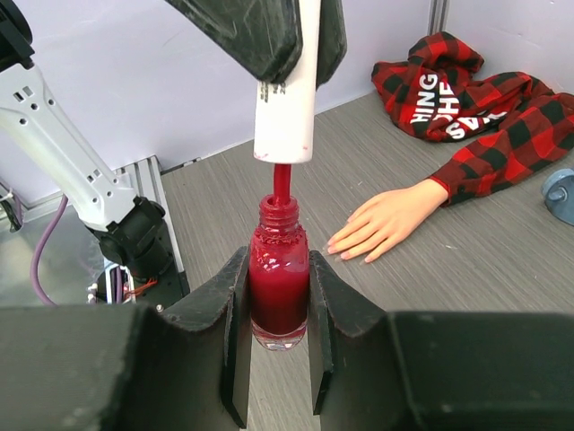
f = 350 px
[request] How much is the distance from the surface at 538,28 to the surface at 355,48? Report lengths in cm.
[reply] approximately 34.6 cm
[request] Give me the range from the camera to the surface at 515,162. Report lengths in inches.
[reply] approximately 22.2 in
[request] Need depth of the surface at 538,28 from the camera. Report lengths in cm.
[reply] approximately 62.7 cm
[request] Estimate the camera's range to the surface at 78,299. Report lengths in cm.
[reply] approximately 55.9 cm
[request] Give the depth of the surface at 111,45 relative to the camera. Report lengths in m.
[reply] approximately 0.613 m
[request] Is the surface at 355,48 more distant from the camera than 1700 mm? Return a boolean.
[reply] false
